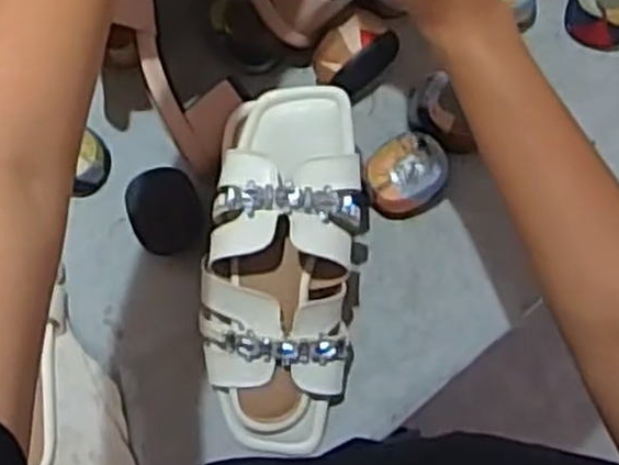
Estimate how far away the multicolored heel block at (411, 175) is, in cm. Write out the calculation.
Endpoints: (407, 131), (407, 218)
Physical span ≈ 6.4 cm
Span in pixels = 218 − 131 = 87 px
Focal length ≈ 850 px
Distance = focal length × physical span ÷ span in pixels = 850 × 6.4 ÷ 87 = 62.5 cm
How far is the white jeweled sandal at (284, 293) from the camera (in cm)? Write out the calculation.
Endpoints: (310, 86), (259, 452)
Physical span ≈ 25.5 cm
Span in pixels = √((310 − 259)² + (452 − 86)²) = 370 px
Distance = focal length × physical span ÷ span in pixels = 850 × 25.5 ÷ 370 = 58.6 cm
